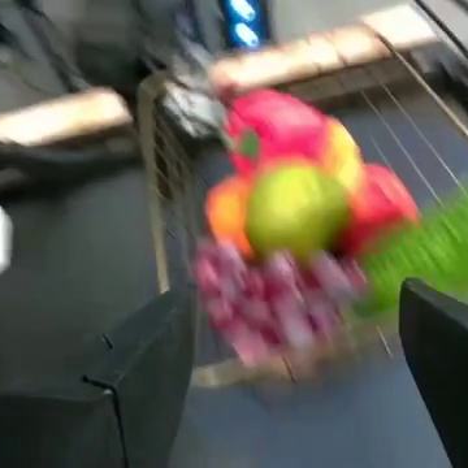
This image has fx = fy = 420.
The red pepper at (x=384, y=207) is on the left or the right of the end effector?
right
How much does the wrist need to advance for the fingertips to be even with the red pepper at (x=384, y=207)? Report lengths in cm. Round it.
14
